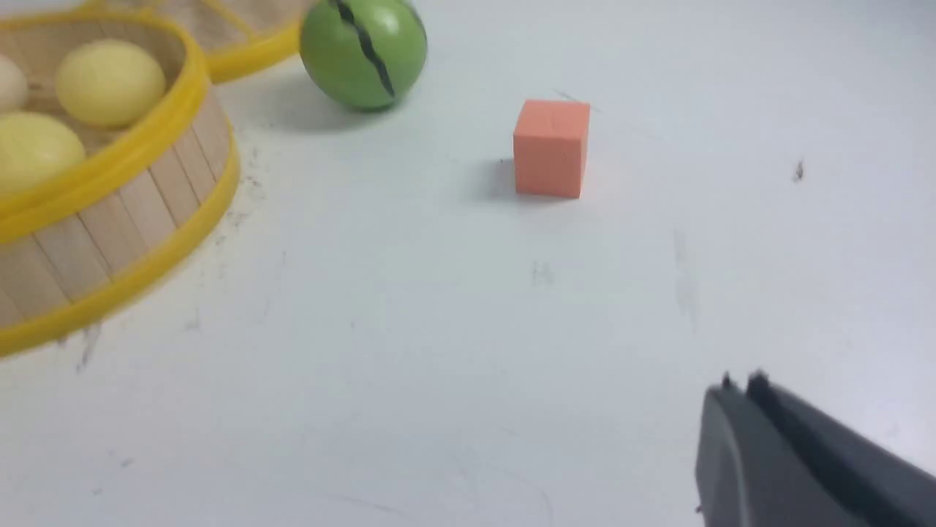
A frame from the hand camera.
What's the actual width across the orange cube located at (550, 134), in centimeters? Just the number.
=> 3.6
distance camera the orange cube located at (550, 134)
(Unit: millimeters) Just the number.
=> 321
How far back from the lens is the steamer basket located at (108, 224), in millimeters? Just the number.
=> 293
